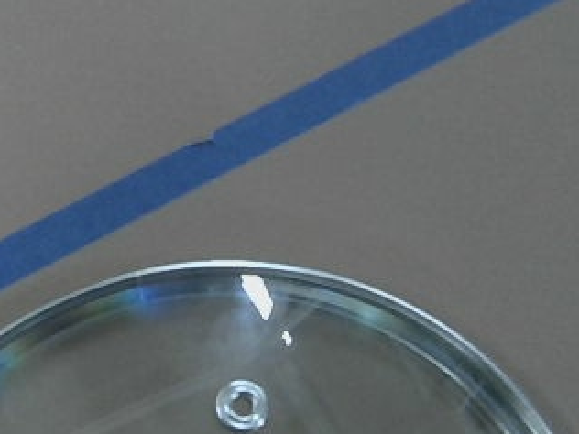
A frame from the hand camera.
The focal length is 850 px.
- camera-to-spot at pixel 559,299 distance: 21 cm
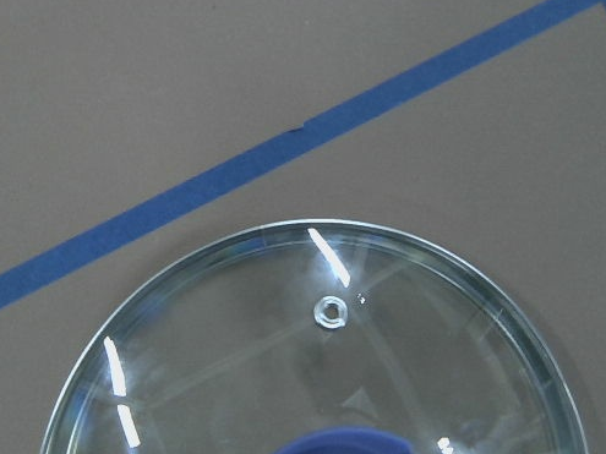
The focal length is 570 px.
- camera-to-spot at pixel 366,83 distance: 20 cm
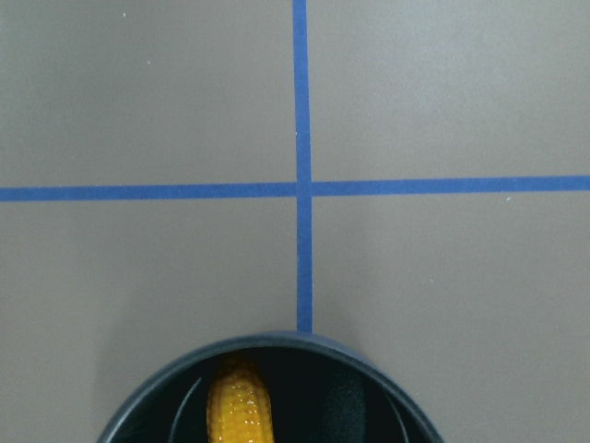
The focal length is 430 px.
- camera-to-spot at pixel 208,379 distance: 26 cm
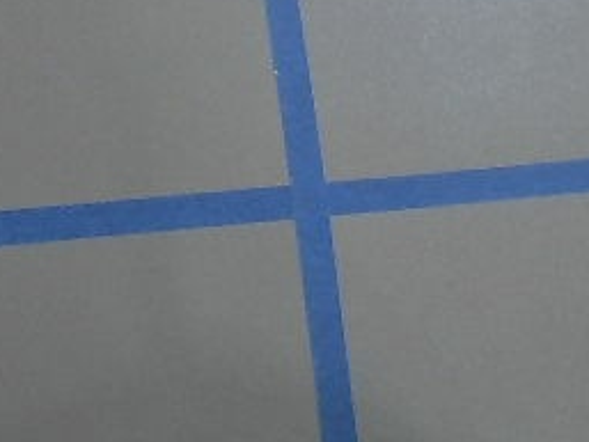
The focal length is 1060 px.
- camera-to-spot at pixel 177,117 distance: 31 cm
